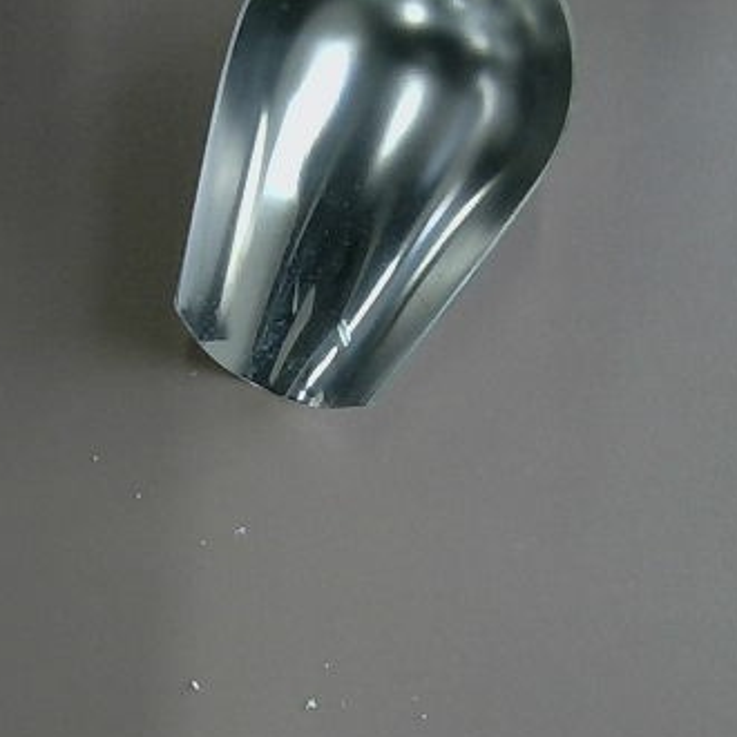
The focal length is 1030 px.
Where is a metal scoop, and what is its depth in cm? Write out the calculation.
Pixel: (391, 99)
Endpoints: (214, 117), (526, 195)
Size in the image = √((526 - 214)² + (195 - 117)²) = 322 px
True size ≈ 9.2 cm
Distance from the camera = focal length × true size / size in the image = 1030 × 9.2 / 322 = 29.4 cm
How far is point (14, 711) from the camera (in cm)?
35.5
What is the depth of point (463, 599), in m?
0.343
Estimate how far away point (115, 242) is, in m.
0.339
